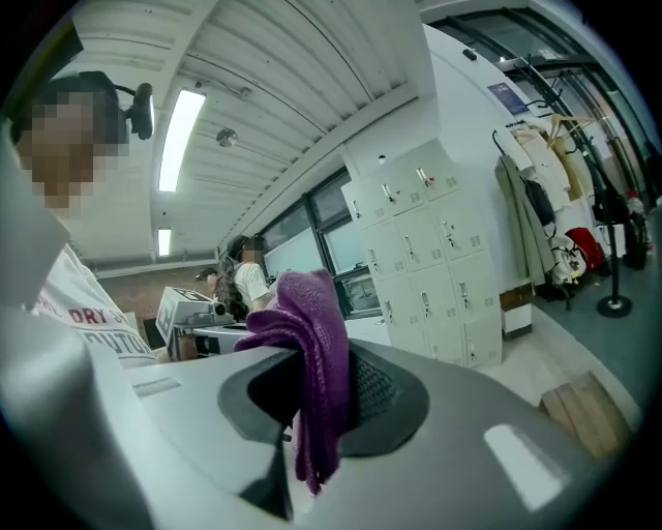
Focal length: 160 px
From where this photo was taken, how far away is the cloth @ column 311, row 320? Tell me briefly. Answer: 0.08 meters from the camera.
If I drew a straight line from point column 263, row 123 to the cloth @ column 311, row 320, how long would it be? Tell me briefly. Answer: roughly 2.10 meters
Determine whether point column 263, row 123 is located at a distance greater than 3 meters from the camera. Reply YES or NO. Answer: NO
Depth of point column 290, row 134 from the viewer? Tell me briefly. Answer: Close to 1.58 meters.
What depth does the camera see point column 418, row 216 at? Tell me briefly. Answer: 1.05 meters, roughly.
